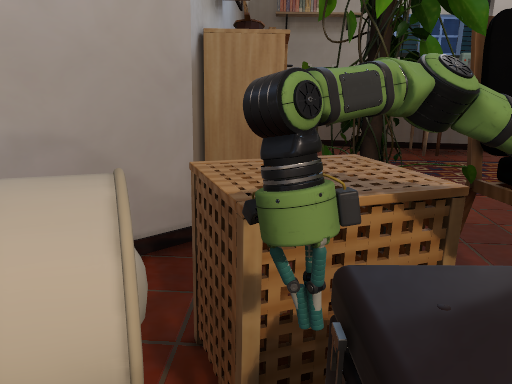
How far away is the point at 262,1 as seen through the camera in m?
4.466

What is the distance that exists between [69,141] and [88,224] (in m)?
1.299

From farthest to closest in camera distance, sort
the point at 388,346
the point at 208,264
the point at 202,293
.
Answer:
1. the point at 202,293
2. the point at 208,264
3. the point at 388,346

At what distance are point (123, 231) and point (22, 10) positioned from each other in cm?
131.2

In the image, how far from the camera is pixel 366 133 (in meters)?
1.373

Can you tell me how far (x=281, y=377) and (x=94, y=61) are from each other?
1191 millimetres

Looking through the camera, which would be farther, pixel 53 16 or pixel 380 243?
pixel 53 16

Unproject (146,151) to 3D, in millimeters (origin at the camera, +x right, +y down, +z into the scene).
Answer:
(-431, -159, 1624)

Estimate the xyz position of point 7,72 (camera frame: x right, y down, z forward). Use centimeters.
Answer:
(-75.8, -36.5, 125.8)

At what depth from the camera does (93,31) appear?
1.401m

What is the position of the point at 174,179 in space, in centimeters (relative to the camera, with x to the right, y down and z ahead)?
(-34.3, -5.3, 173.7)

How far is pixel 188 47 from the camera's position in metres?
1.655

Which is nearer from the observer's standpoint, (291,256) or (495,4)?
(291,256)

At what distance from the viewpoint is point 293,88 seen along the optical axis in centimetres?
38.1

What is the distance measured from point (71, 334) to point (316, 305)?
0.262 meters

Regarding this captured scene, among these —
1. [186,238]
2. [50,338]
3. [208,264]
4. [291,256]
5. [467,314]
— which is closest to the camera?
[50,338]

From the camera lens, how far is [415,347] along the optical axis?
364mm

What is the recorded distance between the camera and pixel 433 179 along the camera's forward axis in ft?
2.910

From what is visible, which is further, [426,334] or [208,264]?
[208,264]

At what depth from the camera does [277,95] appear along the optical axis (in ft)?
1.239

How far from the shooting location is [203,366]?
103.8cm

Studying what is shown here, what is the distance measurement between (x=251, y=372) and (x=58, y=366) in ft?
1.898

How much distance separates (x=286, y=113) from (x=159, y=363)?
0.880 m
